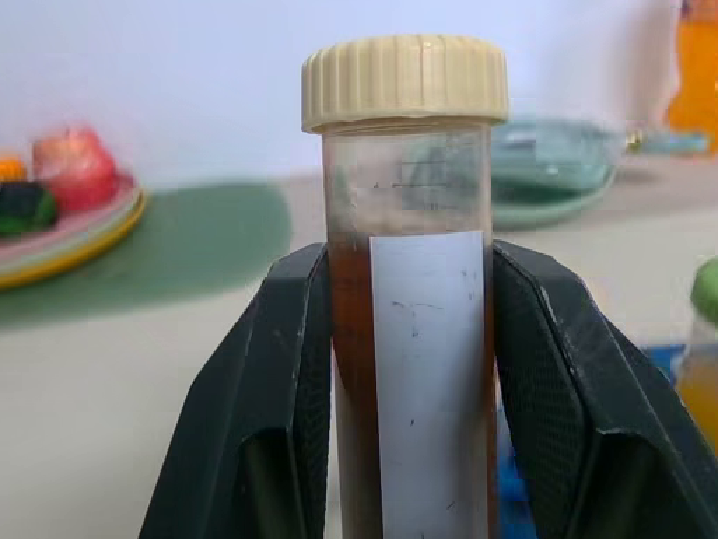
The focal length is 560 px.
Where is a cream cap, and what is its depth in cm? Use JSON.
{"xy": [395, 76], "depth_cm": 7.9}
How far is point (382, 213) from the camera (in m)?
0.085
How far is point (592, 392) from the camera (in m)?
0.060
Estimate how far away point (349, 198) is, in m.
0.088
